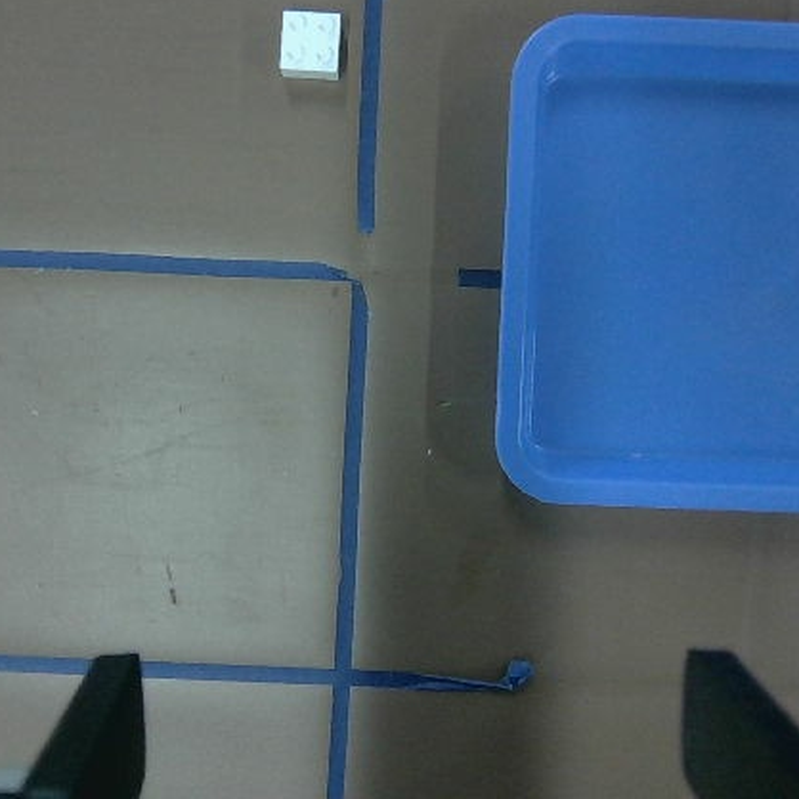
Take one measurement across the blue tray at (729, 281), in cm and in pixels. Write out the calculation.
Actual size ≈ 26.4 cm
Edge pixels: (725, 509), (738, 24)
Size in pixels = √((738 − 725)² + (509 − 24)²) = 485 px
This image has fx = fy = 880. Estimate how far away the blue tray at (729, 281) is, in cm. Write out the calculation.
Distance from the camera = focal length × actual size / size in pixels = 880 × 26.4 / 485 = 47.9 cm
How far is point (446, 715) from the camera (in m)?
0.53
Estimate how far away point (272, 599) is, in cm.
52.7
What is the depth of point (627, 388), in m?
0.52
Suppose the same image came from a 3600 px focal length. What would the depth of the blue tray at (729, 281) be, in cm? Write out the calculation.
Distance from the camera = focal length × actual size / size in pixels = 3600 × 26.4 / 485 = 196.0 cm
